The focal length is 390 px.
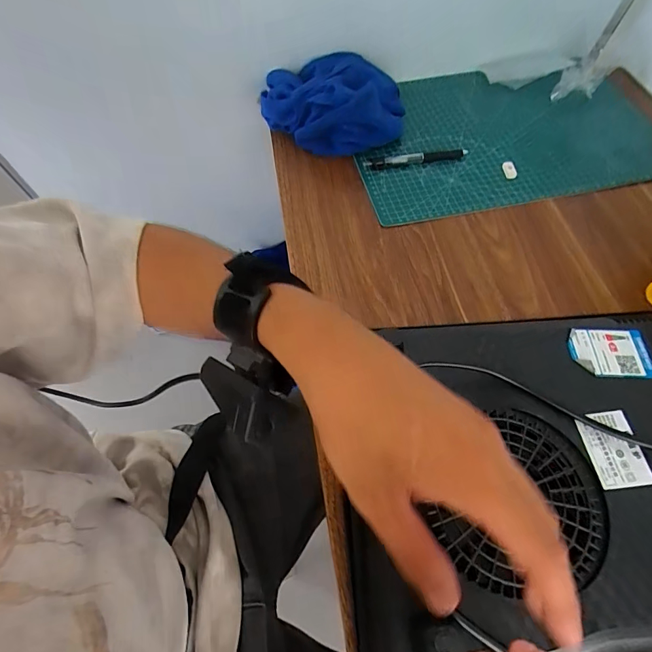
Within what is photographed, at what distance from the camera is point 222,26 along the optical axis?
1.529 feet

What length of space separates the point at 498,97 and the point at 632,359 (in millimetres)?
476

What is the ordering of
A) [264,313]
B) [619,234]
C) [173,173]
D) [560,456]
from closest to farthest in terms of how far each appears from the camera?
1. [264,313]
2. [560,456]
3. [619,234]
4. [173,173]

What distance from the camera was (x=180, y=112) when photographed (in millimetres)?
680

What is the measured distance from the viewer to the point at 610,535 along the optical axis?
0.27m

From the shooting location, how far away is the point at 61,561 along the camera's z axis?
9.11 inches

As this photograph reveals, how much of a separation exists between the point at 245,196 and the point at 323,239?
0.61 metres

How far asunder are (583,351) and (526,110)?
439 millimetres

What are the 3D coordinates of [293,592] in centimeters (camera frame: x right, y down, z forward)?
(-7.3, 60.5, 89.2)

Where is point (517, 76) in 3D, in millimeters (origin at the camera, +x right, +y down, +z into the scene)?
(306, -399, 629)

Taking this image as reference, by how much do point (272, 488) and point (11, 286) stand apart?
0.37 meters

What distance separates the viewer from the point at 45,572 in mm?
222

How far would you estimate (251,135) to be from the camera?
2.534 feet

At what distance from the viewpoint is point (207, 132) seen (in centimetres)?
76.6

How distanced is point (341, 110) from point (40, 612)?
547mm

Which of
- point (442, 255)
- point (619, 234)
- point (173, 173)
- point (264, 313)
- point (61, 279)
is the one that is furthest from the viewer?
point (173, 173)

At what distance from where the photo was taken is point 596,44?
2.139ft

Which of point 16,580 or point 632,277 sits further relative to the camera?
point 632,277

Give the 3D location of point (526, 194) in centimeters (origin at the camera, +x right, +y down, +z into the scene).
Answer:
(26.1, -17.1, 51.2)

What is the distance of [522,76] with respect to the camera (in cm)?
62.9

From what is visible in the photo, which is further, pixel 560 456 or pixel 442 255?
pixel 442 255

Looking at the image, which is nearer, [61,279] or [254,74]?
[61,279]

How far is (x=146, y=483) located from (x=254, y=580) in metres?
0.16
